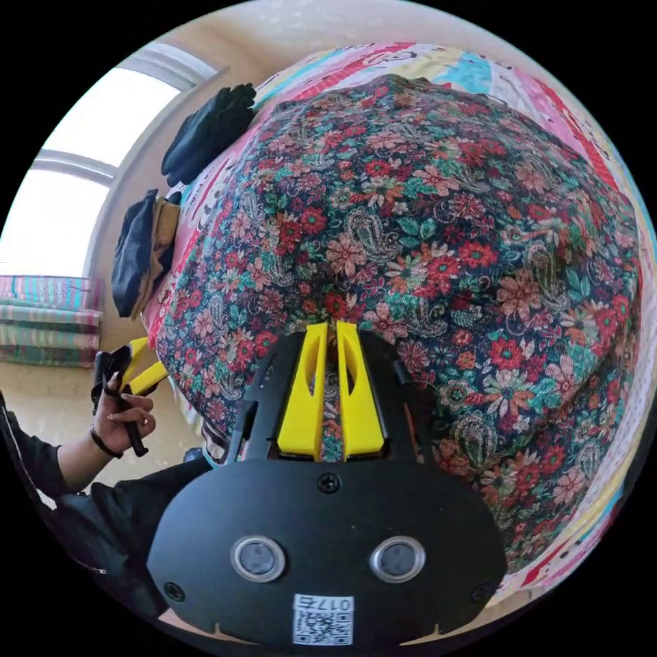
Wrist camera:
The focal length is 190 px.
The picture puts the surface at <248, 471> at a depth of 46 millimetres.
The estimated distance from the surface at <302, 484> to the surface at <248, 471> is 17 millimetres.
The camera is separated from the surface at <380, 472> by 46 millimetres.
